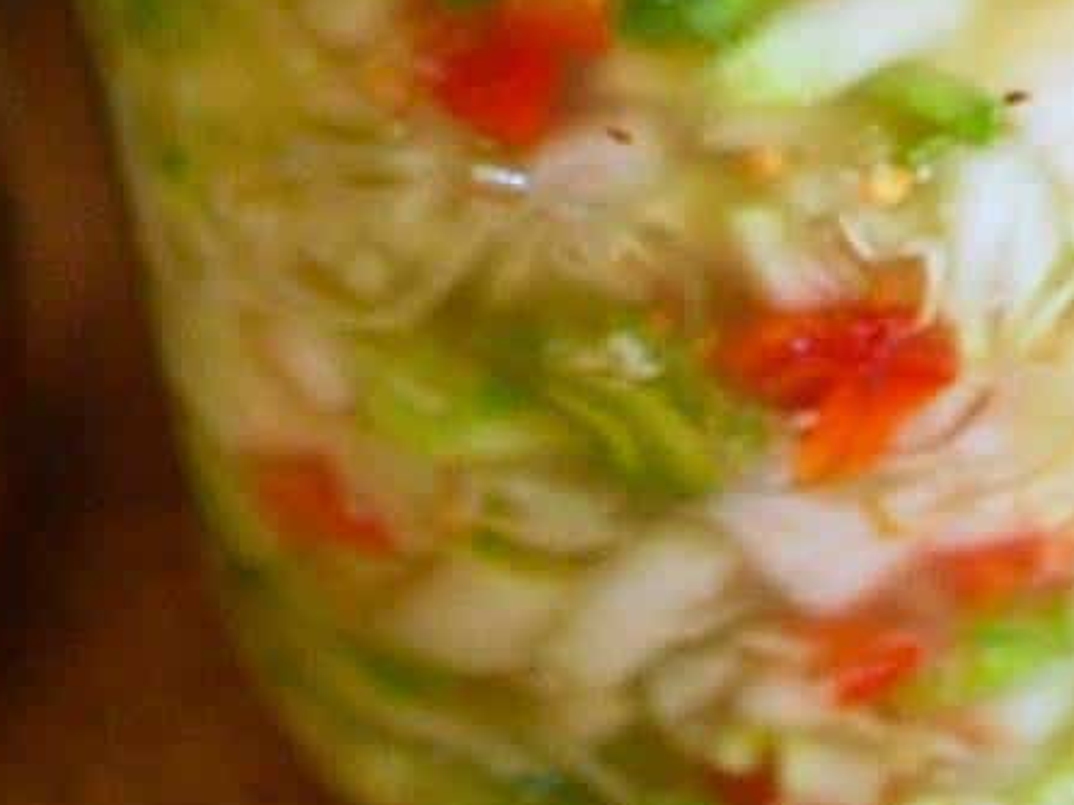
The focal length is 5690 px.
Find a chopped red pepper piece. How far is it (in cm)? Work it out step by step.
Position in the image: (842, 378)
Opposite edges: (724, 375), (959, 375)
Size in the image = 959 − 724 = 235 px
Physical size ≈ 1.3 cm
Depth = focal length × physical size / size in the image = 5690 × 1.3 / 235 = 31.5 cm
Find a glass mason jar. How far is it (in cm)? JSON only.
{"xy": [746, 73], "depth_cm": 30.0}
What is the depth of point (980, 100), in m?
0.30
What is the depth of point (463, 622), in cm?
32.8
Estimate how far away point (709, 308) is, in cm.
30.8
